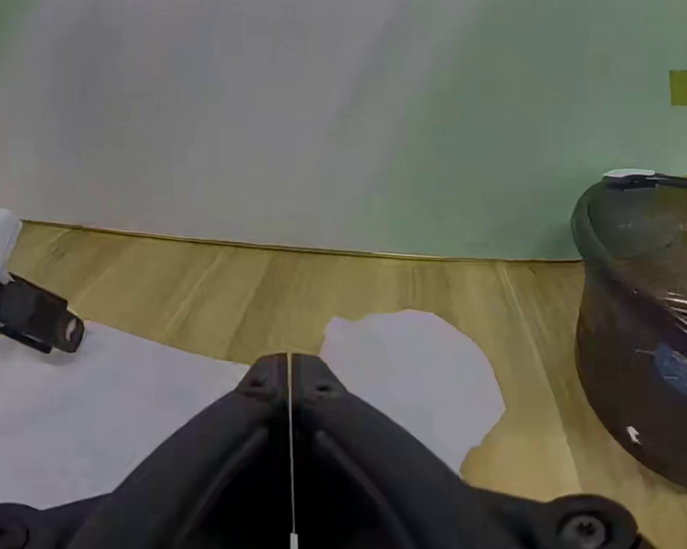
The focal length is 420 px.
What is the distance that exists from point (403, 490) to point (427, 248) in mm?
503

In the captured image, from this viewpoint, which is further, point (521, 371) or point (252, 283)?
point (252, 283)

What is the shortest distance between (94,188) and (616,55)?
0.759 metres

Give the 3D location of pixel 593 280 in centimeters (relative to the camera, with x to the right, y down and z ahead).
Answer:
(20.1, 1.4, 30.8)

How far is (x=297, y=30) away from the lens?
43.8 cm

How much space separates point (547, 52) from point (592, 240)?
0.277m

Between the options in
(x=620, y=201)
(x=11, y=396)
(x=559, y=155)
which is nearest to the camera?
(x=11, y=396)

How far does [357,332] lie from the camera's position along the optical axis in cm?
43.9

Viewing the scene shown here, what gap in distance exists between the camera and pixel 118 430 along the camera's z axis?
0.301 meters

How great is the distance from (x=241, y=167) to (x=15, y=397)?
378mm

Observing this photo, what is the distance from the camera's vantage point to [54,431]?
28.1 centimetres

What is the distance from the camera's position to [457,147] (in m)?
0.491

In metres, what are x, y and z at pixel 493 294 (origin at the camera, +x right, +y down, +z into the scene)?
(0.181, 0.029, 0.498)

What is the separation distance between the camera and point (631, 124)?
0.458m

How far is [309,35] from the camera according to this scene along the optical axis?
440mm

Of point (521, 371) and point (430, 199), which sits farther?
point (430, 199)

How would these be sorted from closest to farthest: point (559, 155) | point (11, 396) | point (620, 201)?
point (11, 396)
point (620, 201)
point (559, 155)

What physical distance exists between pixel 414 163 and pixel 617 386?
0.339 metres

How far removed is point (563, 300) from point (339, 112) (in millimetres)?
361

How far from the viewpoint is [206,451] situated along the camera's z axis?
0.238ft

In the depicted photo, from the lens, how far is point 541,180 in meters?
0.502

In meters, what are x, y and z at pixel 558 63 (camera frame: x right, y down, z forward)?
(0.275, -0.242, 0.434)
